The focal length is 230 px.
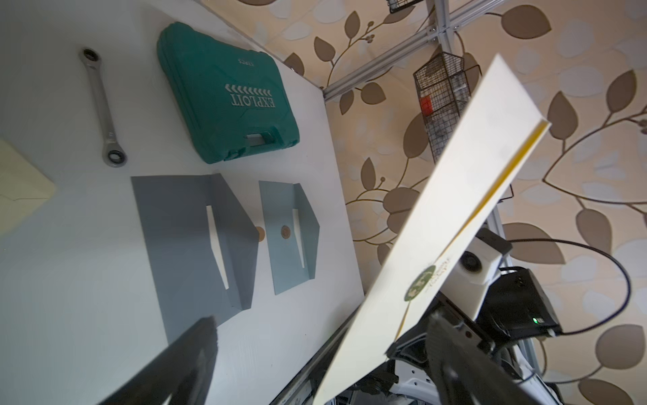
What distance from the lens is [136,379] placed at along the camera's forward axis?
0.207 ft

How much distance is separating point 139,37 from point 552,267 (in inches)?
38.06

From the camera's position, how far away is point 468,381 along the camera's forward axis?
70 millimetres

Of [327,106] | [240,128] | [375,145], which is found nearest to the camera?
[240,128]

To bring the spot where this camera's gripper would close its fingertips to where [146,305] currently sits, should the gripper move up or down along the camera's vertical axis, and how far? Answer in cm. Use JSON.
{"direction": "down", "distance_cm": 6.7}

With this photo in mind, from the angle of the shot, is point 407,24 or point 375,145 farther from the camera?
point 375,145

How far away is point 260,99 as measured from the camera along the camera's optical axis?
0.446m

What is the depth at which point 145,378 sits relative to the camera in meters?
0.063

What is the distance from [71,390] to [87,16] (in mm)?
398

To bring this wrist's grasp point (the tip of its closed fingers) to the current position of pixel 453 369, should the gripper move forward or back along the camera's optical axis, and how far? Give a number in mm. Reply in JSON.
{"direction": "back", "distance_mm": 18}

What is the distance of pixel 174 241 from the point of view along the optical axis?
1.030 ft

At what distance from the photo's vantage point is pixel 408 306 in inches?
6.79

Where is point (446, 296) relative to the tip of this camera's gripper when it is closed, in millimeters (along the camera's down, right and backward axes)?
(50, 140, -160)

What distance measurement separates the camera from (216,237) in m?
0.367

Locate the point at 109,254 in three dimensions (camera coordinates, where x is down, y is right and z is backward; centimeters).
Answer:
(5.6, -24.2, -25.5)

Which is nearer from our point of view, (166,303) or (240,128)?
(166,303)

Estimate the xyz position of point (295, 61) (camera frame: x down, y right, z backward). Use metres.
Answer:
(-0.401, -0.083, -0.689)

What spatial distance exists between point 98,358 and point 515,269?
0.476 metres

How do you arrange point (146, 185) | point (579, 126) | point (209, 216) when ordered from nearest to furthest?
point (146, 185)
point (209, 216)
point (579, 126)

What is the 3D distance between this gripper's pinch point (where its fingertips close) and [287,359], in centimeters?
41.6

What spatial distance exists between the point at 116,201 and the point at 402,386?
554 millimetres

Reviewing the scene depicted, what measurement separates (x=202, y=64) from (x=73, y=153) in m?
0.200

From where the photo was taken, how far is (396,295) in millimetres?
145

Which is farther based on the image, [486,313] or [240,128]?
[240,128]

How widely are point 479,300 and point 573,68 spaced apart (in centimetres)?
67.4

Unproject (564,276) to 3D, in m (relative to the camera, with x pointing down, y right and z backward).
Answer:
(0.174, 0.603, -0.560)

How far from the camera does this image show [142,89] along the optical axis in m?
0.320
